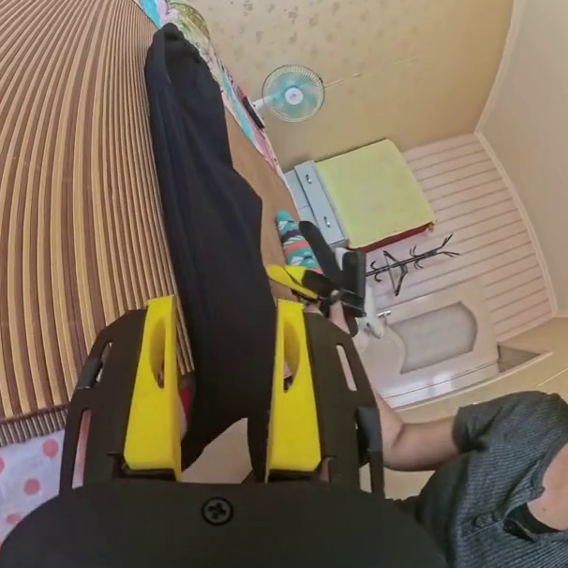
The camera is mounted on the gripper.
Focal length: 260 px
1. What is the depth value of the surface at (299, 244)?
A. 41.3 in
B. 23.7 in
A
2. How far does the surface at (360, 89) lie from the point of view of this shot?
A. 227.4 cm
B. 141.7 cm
A
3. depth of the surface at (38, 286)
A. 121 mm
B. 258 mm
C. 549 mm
A
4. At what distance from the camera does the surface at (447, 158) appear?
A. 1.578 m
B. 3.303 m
B
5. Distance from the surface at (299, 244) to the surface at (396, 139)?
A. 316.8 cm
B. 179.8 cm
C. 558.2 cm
A
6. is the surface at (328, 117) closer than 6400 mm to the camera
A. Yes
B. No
A
